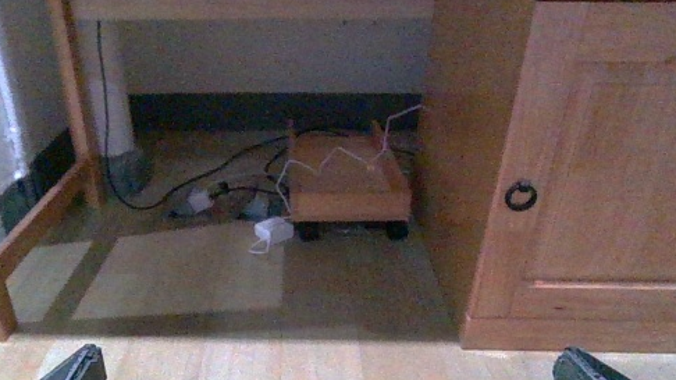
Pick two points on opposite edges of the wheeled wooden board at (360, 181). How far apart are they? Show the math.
True size ~ 25.8 cm
Edge pixels: (289, 183), (406, 181)
Size in pixels = sqrt((406 - 289)**2 + (183 - 181)**2) = 117 px
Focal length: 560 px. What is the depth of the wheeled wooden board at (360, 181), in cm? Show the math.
Depth = focal length * true size / size in pixels = 560 * 25.8 / 117 = 123.5 cm
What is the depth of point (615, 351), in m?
0.875
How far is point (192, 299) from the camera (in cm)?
102.2
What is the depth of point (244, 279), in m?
1.078
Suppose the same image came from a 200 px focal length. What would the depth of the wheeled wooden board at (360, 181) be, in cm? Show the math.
Depth = focal length * true size / size in pixels = 200 * 25.8 / 117 = 44.1 cm
